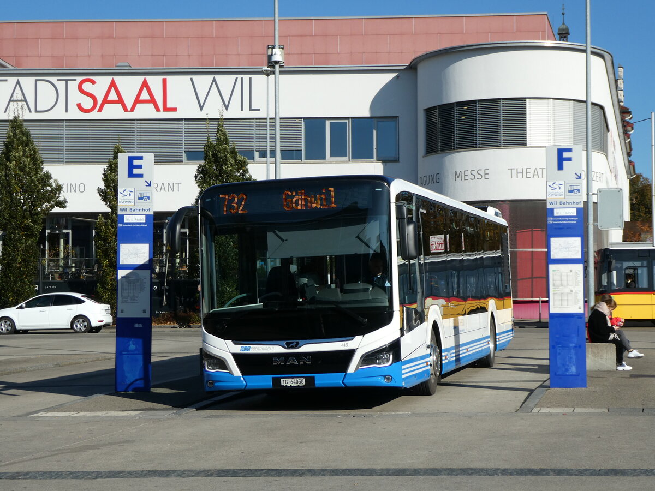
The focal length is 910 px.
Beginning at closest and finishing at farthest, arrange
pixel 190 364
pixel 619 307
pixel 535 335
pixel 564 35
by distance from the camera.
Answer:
pixel 190 364
pixel 535 335
pixel 619 307
pixel 564 35

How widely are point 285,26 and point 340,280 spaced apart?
4473 centimetres

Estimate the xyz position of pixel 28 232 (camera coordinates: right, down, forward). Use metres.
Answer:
(-11.69, -0.50, 35.53)

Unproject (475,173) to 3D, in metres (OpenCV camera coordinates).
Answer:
(5.67, -2.77, 34.84)

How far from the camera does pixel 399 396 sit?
12602 millimetres

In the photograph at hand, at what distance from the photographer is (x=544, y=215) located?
34.7 m

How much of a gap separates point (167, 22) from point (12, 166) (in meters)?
20.7

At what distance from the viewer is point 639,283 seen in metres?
31.5

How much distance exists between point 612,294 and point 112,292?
735 inches

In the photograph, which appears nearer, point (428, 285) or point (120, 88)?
point (428, 285)

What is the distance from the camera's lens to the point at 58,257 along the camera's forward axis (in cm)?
3875

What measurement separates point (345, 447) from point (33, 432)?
150 inches

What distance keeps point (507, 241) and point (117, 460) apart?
45.7 feet

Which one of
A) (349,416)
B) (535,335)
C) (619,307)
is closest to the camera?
(349,416)

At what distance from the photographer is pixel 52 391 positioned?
14.4 m

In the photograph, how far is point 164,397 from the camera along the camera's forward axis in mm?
12711

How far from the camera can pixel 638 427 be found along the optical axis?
9.10 metres

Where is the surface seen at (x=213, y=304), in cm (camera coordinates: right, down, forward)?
(-139, 72, 1110)

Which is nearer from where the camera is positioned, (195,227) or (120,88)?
(195,227)

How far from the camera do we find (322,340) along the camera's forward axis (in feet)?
35.0

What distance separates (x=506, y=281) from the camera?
1973cm

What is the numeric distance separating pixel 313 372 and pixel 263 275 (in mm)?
1308

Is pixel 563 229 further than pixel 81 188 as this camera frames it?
No
